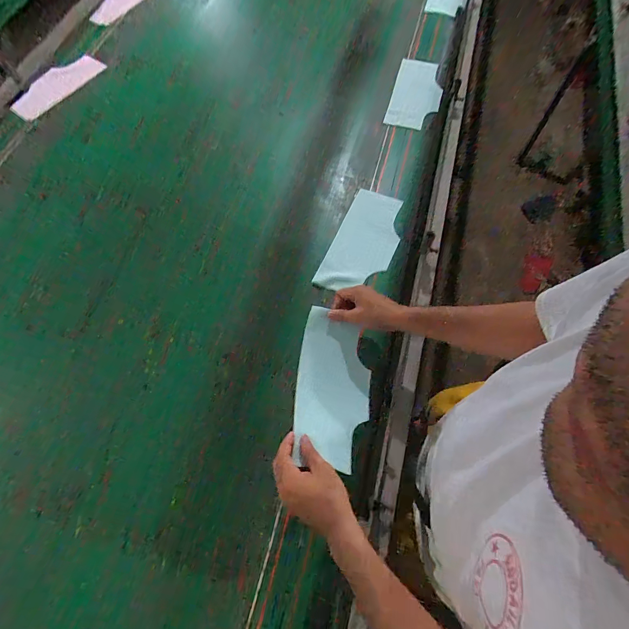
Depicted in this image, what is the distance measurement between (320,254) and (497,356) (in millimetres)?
485

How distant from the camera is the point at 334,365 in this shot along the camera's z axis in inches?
25.01

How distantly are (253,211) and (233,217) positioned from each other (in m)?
0.054

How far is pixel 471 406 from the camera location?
0.460m

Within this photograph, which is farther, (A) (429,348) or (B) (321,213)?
(B) (321,213)

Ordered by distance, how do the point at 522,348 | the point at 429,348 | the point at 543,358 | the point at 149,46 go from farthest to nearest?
the point at 149,46
the point at 429,348
the point at 522,348
the point at 543,358

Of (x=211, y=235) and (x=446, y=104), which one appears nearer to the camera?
(x=211, y=235)

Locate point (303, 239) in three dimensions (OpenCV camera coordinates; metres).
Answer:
(-0.028, -0.189, 0.882)

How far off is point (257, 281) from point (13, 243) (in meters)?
0.617

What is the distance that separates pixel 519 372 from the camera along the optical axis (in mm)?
347

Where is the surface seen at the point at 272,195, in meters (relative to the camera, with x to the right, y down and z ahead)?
(-0.101, -0.285, 0.837)

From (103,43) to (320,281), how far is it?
1145mm

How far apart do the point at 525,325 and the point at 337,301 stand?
11.81 inches

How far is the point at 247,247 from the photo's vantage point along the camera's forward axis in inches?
34.42

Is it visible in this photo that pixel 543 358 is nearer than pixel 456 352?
Yes

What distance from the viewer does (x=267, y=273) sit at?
35.40 inches

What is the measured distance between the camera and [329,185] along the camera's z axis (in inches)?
33.71

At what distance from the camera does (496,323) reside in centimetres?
55.4

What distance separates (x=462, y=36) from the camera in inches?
59.95

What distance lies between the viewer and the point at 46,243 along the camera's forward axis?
911 millimetres

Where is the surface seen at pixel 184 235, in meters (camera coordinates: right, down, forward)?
(-0.338, -0.205, 0.913)

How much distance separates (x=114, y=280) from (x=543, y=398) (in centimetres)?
102.5

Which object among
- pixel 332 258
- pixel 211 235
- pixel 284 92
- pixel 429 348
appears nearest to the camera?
pixel 429 348
